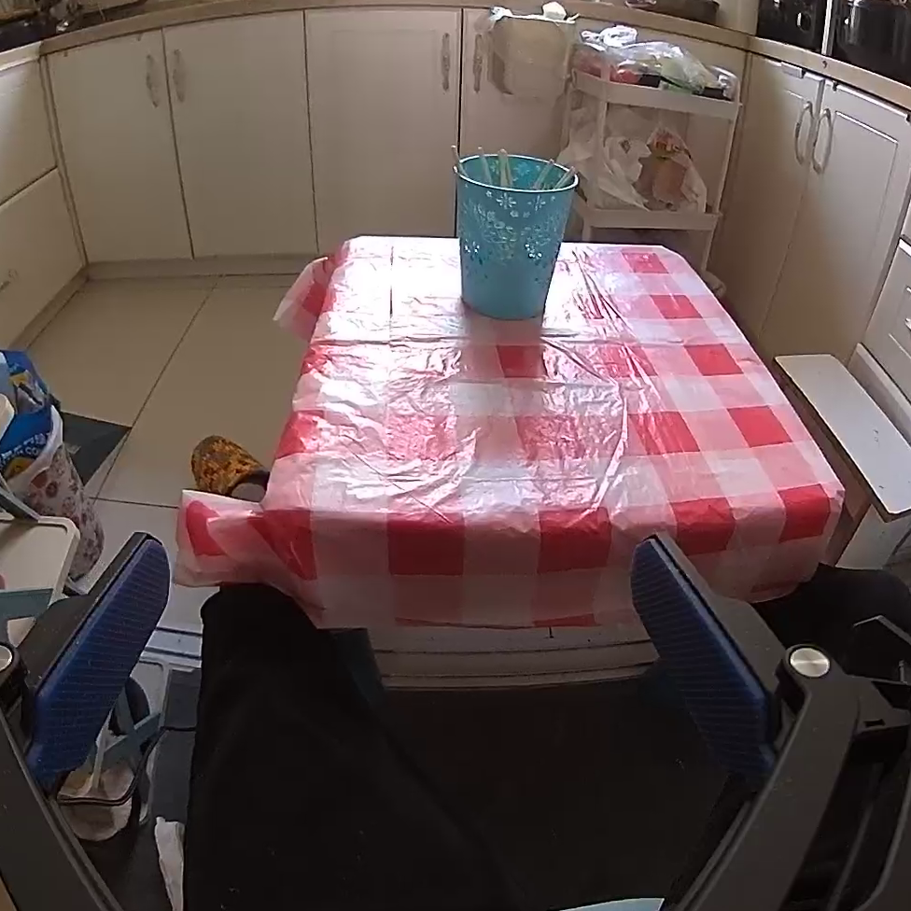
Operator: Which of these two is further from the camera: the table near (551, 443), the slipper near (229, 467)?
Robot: the slipper
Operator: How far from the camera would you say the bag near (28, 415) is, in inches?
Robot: about 25.7 inches
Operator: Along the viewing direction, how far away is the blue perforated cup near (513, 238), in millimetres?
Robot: about 570 millimetres
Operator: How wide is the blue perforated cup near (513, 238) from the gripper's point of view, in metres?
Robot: about 0.114 metres
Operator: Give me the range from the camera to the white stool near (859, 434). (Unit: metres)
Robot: about 0.695 metres
